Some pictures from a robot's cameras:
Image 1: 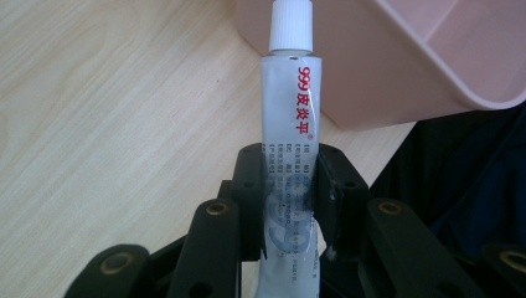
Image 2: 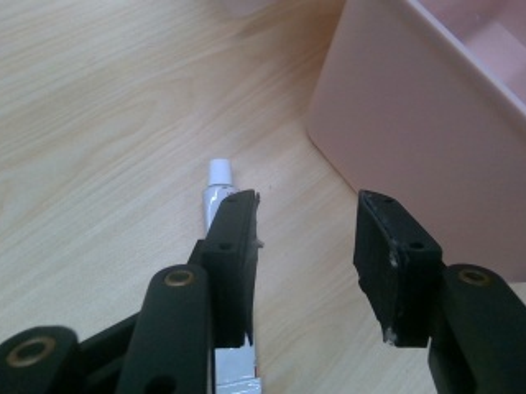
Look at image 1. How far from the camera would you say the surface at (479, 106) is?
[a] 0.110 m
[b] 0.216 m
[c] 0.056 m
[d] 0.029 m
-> a
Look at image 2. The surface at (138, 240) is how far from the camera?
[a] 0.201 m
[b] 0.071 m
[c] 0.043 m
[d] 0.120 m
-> a
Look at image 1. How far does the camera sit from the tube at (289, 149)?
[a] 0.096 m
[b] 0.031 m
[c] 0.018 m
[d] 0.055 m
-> a
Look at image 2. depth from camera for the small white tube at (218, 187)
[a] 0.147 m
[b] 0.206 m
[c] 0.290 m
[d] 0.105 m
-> b
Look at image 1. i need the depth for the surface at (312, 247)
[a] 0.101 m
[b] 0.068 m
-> a
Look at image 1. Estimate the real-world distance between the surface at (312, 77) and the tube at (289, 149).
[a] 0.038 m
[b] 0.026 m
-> b
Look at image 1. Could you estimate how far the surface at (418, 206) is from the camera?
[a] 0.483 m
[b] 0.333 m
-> b
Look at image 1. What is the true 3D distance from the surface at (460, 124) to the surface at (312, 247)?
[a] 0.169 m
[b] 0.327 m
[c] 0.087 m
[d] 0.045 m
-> b
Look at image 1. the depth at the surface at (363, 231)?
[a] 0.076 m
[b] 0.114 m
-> a
